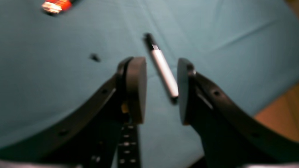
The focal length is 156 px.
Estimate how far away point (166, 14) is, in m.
0.394
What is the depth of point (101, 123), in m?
0.070
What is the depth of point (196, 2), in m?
0.452
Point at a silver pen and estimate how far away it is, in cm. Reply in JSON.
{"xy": [163, 72], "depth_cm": 31.9}
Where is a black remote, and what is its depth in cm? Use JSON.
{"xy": [127, 150], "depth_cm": 23.5}
